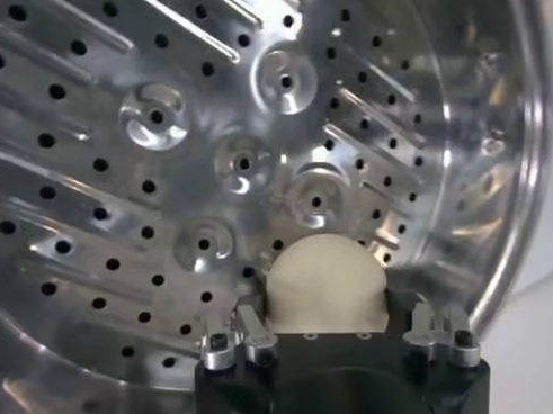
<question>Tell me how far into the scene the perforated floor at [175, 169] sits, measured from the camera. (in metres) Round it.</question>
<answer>0.20 metres</answer>
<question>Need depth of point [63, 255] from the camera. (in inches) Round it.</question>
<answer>8 inches</answer>
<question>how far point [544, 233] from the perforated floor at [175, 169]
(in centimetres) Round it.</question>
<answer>54 centimetres</answer>
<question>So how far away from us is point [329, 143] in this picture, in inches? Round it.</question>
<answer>9 inches</answer>
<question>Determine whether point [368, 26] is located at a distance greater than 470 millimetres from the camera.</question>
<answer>No</answer>
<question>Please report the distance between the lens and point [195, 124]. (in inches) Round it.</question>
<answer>8 inches</answer>
